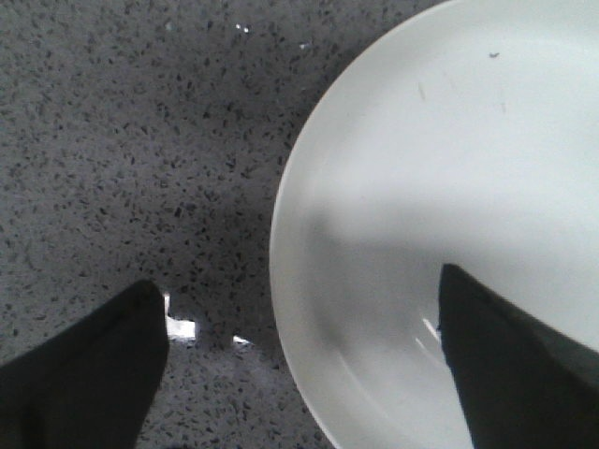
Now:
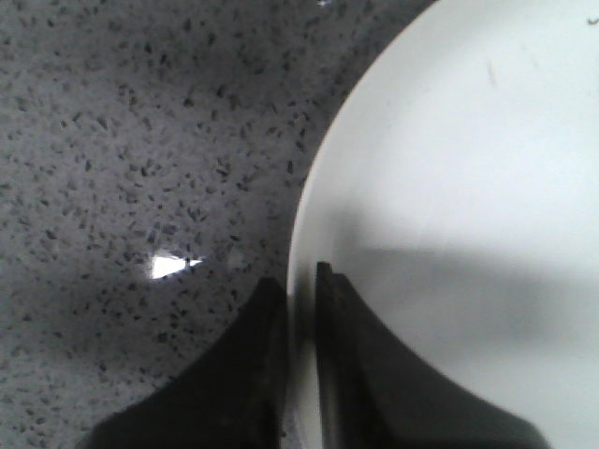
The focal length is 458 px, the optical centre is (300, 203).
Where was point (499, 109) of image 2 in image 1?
[431, 118]
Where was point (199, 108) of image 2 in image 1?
[214, 118]
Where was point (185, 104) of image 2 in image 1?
[204, 116]
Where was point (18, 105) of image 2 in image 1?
[85, 118]
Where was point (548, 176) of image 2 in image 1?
[472, 167]
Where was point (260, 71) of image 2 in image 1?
[258, 93]
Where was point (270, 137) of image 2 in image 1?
[265, 139]
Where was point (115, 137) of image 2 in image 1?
[153, 140]
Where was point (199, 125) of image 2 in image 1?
[214, 131]
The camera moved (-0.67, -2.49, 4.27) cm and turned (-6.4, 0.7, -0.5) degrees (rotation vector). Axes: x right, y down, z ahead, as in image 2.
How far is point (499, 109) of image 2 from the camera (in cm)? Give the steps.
Match in image 1: (431, 118)
Lens distortion: small
With the camera's turn undone = (431, 118) rotated by (6.4, -0.7, 0.5) degrees = (429, 65)
Disparity in x = 429 - 499 = -70 px
Pixels from centre = 429 - 300 = 129 px
Depth = (focal length * move right - pixels from centre * move ahead) / disparity = (458 * (-0.67) - 129 * 4.27) / (-70) = (-306.86 - 550.83) / (-70) = -857.69 / (-70) = 12.3 cm
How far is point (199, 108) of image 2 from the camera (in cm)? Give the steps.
Match in image 1: (214, 118)
Lens distortion: small
With the camera's turn undone = (214, 118) rotated by (6.4, -0.7, 0.5) degrees = (207, 63)
Disparity in y = 63 - 108 = -45 px
Pixels from centre = 63 - 203 = -140 px
Depth = (focal length * move down - pixels from centre * move ahead) / disparity = (458 * (-2.49) - (-140) * 4.27) / (-45) = (-1140.42 - (-597.8)) / (-45) = -542.62 / (-45) = 12.1 cm
